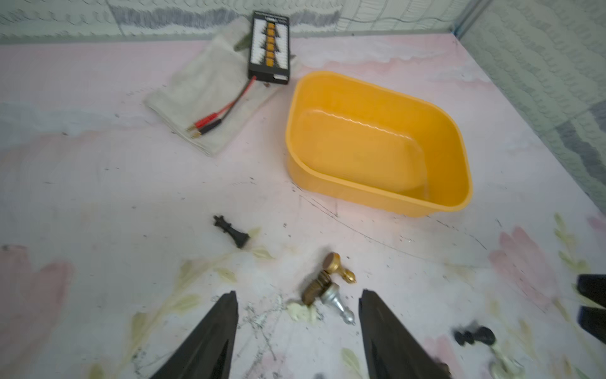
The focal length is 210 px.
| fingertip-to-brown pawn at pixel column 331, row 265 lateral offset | right 3.6 centimetres |
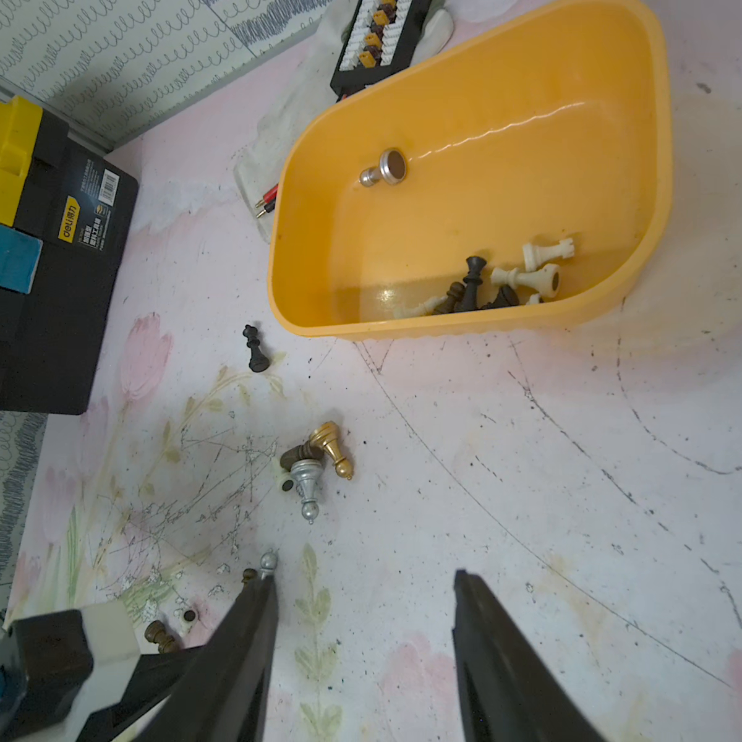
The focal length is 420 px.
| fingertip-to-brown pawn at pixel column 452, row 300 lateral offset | right 6.2 centimetres |
